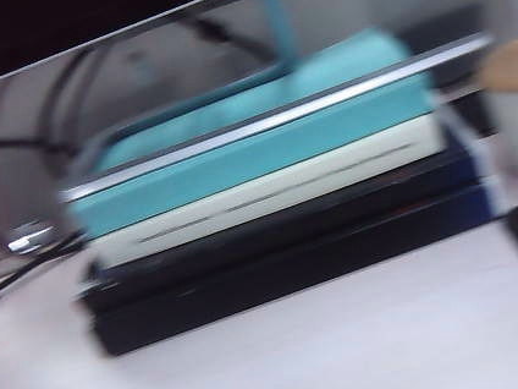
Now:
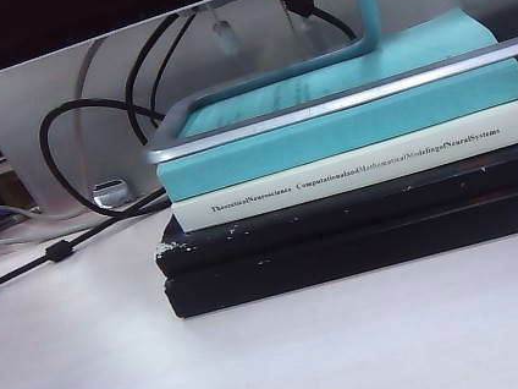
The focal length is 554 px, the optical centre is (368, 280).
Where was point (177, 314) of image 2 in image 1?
[104, 354]
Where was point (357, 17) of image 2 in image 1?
[270, 42]
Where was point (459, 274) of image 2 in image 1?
[387, 286]
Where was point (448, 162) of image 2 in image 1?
[367, 177]
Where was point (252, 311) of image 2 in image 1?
[182, 343]
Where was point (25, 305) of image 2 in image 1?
out of view
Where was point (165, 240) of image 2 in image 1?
[89, 278]
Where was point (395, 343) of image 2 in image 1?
[326, 360]
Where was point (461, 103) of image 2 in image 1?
[374, 119]
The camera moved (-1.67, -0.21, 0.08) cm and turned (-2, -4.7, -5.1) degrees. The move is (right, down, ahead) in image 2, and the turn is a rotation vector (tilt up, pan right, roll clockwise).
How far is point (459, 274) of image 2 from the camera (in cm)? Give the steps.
Match in image 1: (387, 286)
Lens distortion: small
Without the rotation = (387, 286) rotated by (2, 4.7, 5.1) degrees = (433, 270)
Shift in x = 433 − 459 = -26 px
Pixels from centre = 433 − 368 = 65 px
Depth = (focal length × move right − pixels from centre × move ahead) ÷ shift = (554 × (-1.67) − 65 × 0.08) ÷ (-26) = (-925.18 − 5.2) ÷ (-26) = -930.38 ÷ (-26) = 35.8 cm
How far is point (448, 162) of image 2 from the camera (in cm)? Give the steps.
Match in image 1: (367, 177)
Lens distortion: small
Without the rotation = (367, 177) rotated by (2, 4.7, 5.1) degrees = (423, 159)
Shift in x = 423 − 448 = -25 px
Pixels from centre = 423 − 368 = 55 px
Depth = (focal length × move right − pixels from centre × move ahead) ÷ shift = (554 × (-1.67) − 55 × 0.08) ÷ (-25) = (-925.18 − 4.4) ÷ (-25) = -929.58 ÷ (-25) = 37.2 cm
